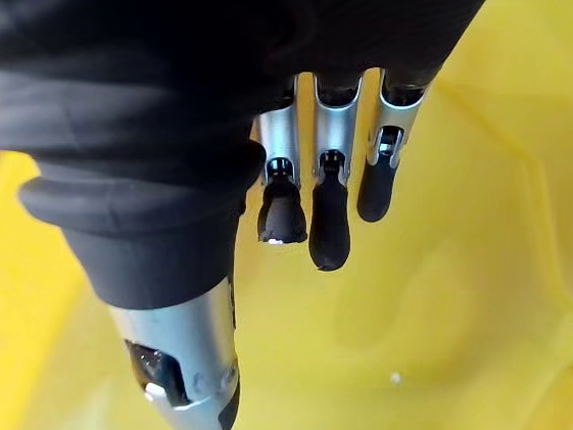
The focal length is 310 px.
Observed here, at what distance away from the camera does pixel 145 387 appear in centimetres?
5.5

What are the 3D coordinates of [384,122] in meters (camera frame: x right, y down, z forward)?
(0.037, -0.035, 0.116)

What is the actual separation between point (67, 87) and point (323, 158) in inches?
3.79

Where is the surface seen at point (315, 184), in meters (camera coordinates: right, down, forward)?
(0.012, -0.012, 0.124)

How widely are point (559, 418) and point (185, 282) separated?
0.706 ft

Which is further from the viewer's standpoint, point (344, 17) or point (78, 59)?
point (344, 17)

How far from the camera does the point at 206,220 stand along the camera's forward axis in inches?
1.97

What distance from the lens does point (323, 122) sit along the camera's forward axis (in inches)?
4.63

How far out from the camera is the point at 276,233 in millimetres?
102

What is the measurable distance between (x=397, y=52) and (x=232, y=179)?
5.3cm

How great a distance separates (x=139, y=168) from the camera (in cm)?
4.4

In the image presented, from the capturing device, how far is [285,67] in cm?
6.1

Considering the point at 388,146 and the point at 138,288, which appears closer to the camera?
the point at 138,288

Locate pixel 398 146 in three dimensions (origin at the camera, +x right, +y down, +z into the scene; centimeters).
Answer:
(4.4, -2.7, 12.1)

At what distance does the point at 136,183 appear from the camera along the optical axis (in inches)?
1.74

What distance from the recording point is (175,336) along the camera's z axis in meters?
0.053

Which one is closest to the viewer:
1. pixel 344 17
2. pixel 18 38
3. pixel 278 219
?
pixel 18 38

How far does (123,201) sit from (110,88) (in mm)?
15

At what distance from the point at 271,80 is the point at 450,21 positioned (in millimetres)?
44

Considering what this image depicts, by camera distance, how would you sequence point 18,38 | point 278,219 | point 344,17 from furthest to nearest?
point 278,219 > point 344,17 > point 18,38

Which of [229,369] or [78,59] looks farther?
[229,369]

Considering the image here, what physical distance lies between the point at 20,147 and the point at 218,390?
2.18 inches

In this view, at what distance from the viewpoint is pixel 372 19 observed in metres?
0.062
